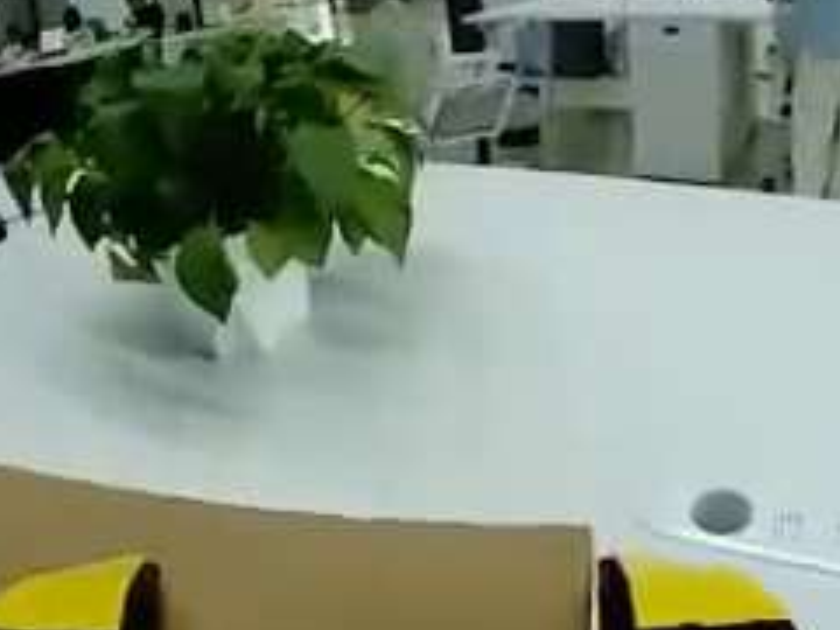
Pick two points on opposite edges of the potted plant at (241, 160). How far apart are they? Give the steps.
Actual span ≈ 25.4 cm
Opposite edges: (154, 281), (325, 46)
Apparent span = sqrt((325 - 154)^2 + (281 - 46)^2) = 291 px
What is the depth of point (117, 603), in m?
0.092
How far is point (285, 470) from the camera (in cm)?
51.7
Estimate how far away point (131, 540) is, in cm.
12.5
